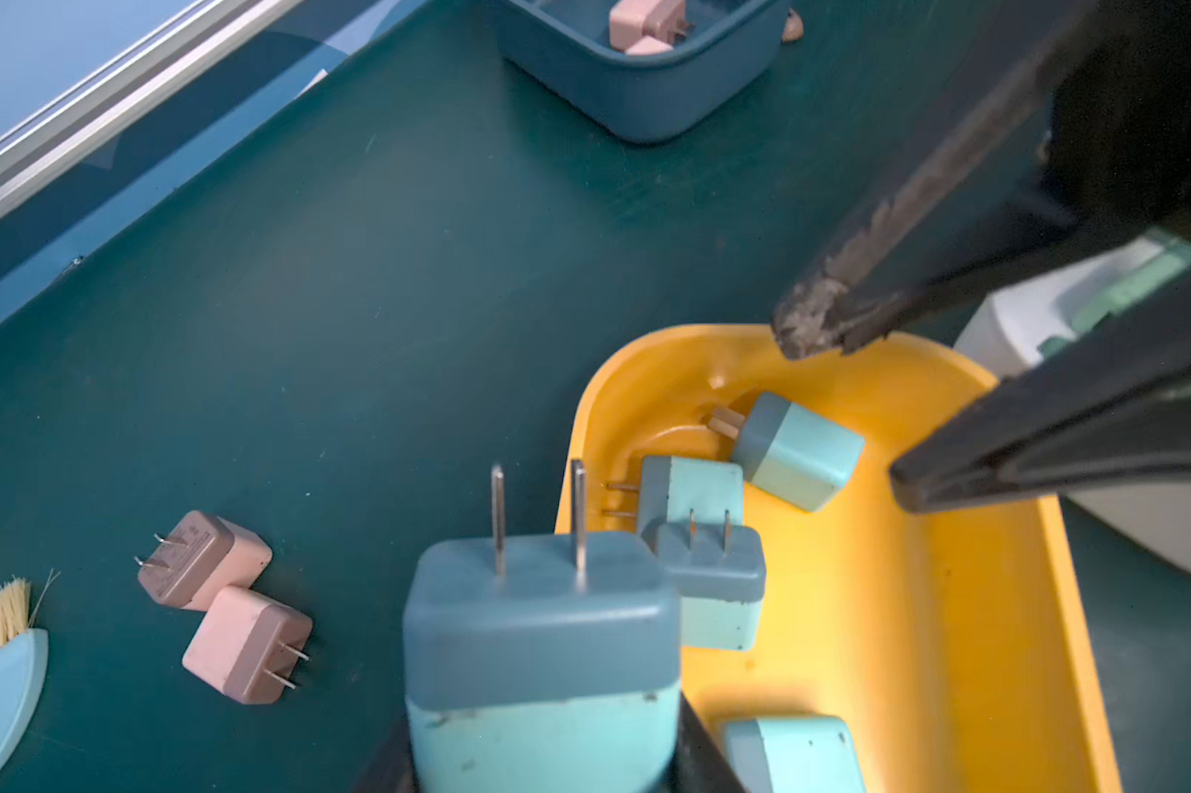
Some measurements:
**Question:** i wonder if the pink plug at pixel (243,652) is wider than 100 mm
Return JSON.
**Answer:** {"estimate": false}

